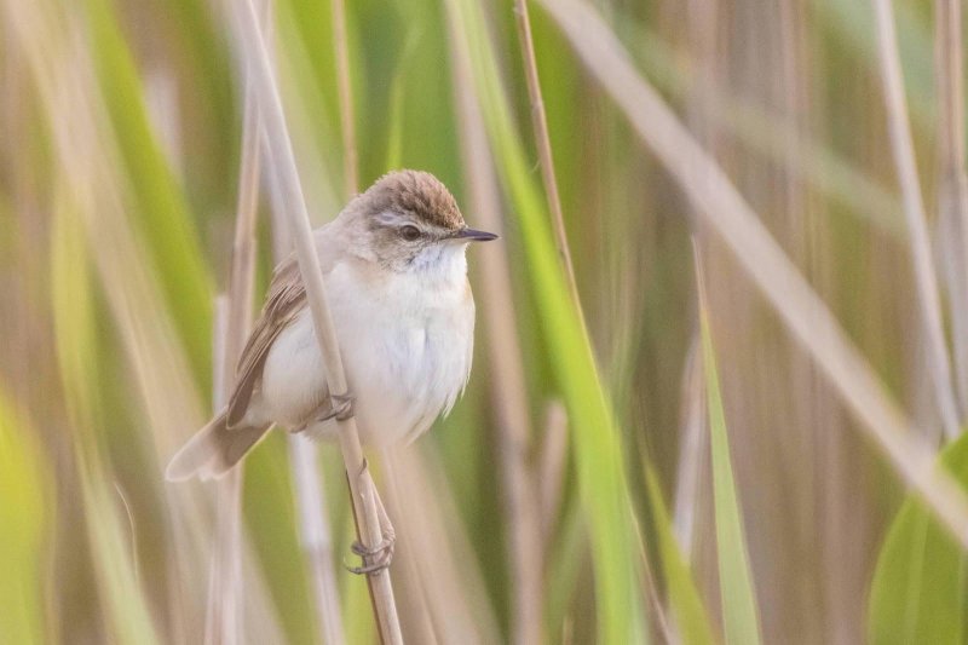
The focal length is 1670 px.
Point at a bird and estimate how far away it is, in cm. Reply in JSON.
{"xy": [369, 322], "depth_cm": 39.3}
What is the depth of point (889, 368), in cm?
43.1
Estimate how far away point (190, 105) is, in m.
0.417
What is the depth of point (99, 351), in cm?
40.8
